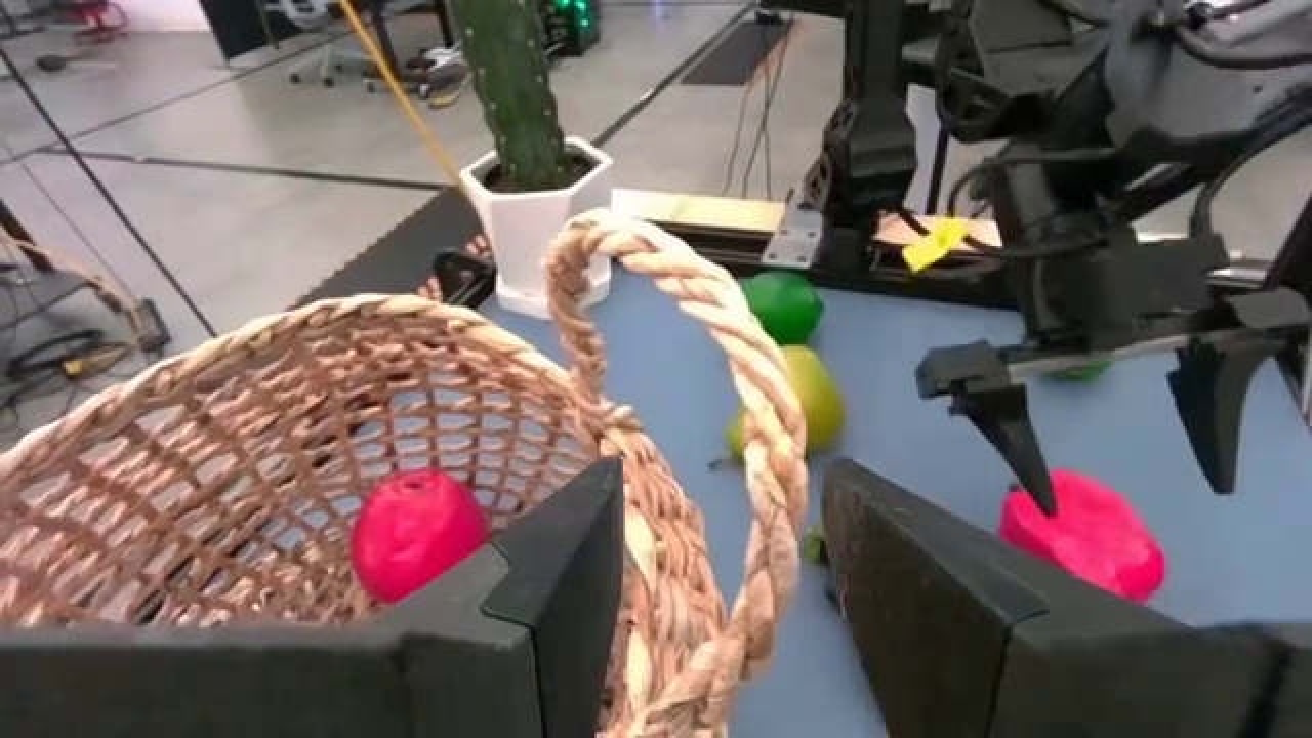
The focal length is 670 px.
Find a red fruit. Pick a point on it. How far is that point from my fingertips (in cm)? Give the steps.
Where the fingertips would meet: pixel (723, 491), depth ≈ 11.0 cm
Red fruit: pixel (421, 525), depth ≈ 38.0 cm
Ahead = object depth − fingertip depth = 38.0 − 11.0 = 27.0 cm
Right of the fingertips ≈ -14.8 cm
Down from the fingertips ≈ 6.7 cm
Straight-line distance = √(ahead² + right² + down²) = √(27.0² + (-14.8)² + 6.7²) = 31.5 cm
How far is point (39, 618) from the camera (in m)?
0.299
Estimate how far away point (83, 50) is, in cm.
514.9
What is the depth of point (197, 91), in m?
4.630
